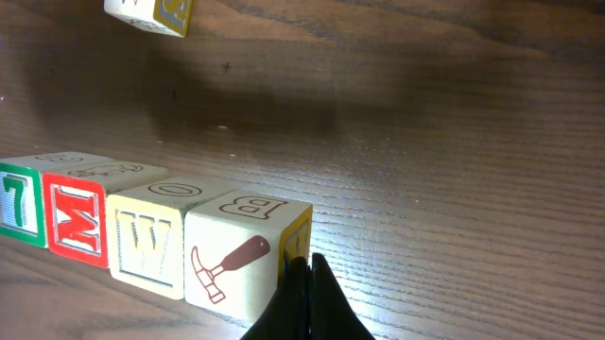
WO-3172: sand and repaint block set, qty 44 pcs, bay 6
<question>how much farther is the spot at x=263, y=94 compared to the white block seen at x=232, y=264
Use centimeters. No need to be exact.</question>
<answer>9 cm</answer>
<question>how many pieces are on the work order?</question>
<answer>44 pcs</answer>
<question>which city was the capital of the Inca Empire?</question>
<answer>Cusco</answer>
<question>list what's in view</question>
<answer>toy blocks, wooden surface, black gripper tip</answer>
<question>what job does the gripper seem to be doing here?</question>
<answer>It seems to be lining up toy blocks in a row.</answer>
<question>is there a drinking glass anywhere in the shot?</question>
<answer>no, no glass in view</answer>
